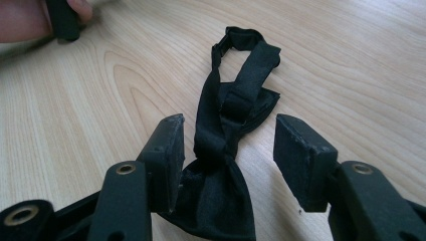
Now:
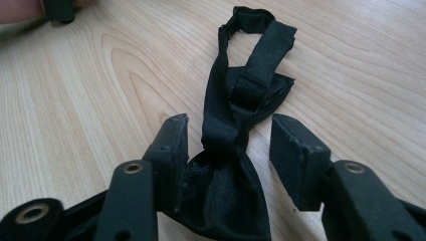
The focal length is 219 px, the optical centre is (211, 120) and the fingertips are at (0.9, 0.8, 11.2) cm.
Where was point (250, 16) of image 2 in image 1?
[241, 35]
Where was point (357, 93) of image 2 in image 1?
[337, 106]
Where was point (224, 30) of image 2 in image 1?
[217, 49]
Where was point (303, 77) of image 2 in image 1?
[289, 91]
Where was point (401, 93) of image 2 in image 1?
[376, 106]
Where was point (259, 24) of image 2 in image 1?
[250, 42]
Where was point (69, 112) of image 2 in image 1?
[74, 124]
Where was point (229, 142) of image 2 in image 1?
[218, 151]
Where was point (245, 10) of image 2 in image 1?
[236, 30]
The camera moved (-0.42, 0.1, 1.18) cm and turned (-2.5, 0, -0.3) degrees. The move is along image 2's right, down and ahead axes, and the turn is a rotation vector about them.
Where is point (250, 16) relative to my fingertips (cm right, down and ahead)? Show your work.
Same point in image 1: (241, 35)
Lens distortion: small
Corrected for the turn = (241, 35) rotated by (2.5, 0, 0.3) degrees = (242, 24)
Disparity in x = 242 - 250 = -8 px, too small to triangulate
Depth by eye ~ 15.5 cm
Right of the camera = (x - centre x) * depth / focal length = (250 - 211) * 15.5 / 219 = 2.8 cm
Down from the camera = (y - centre y) * depth / focal length = (16 - 120) * 15.5 / 219 = -7.4 cm
From the fingertips = (right, down, depth) - fingertips = (2.8, -7.4, 15.5) - (0.9, 0.8, 11.2) = (1.9, -8.2, 4.3) cm
Between the fingers? no
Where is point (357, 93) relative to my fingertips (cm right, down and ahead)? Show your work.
Same point in image 1: (337, 106)
Lens distortion: small
Corrected for the turn = (337, 106) rotated by (2.5, 0, 0.3) degrees = (338, 97)
Disparity in x = 338 - 357 = -19 px
Pixels from centre = 338 - 211 = 127 px
Depth = (focal length * move right - pixels from centre * move ahead) / disparity = (219 * (-0.42) - 127 * 1.18) / (-19) = (-91.98 - 149.86) / (-19) = -241.84 / (-19) = 12.7 cm
Right of the camera = (x - centre x) * depth / focal length = (357 - 211) * 12.7 / 219 = 8.5 cm
Down from the camera = (y - centre y) * depth / focal length = (93 - 120) * 12.7 / 219 = -1.6 cm
From the fingertips = (right, down, depth) - fingertips = (8.5, -1.6, 12.7) - (0.9, 0.8, 11.2) = (7.6, -2.4, 1.5) cm
Between the fingers? no
